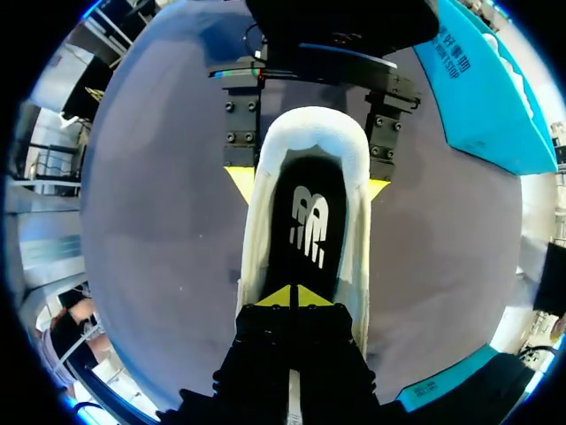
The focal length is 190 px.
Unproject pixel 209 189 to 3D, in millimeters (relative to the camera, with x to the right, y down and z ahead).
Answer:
(-88, -29, 175)

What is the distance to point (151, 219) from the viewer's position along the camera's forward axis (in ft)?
0.579

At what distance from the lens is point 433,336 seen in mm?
181

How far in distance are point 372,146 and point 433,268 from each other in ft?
0.580

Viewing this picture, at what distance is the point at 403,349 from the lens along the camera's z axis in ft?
0.595

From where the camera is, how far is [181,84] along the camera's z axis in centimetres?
17.0

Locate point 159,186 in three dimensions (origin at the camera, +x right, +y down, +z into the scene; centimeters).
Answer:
(-16.0, -3.7, 17.5)

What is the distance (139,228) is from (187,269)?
9.2cm

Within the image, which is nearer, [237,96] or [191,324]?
[237,96]

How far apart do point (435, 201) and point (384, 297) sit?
126 mm

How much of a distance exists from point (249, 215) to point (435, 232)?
20.7 centimetres

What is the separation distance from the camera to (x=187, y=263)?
178mm

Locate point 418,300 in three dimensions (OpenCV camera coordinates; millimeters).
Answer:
(154, 103, 178)

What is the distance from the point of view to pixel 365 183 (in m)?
0.081

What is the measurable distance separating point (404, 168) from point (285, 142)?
161mm

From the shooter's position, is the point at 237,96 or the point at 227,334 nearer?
the point at 237,96

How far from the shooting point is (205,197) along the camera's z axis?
0.574ft

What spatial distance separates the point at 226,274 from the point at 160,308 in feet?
0.425

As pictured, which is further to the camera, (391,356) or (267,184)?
(391,356)

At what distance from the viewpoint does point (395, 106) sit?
0.084m

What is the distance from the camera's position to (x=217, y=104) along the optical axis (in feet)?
0.561
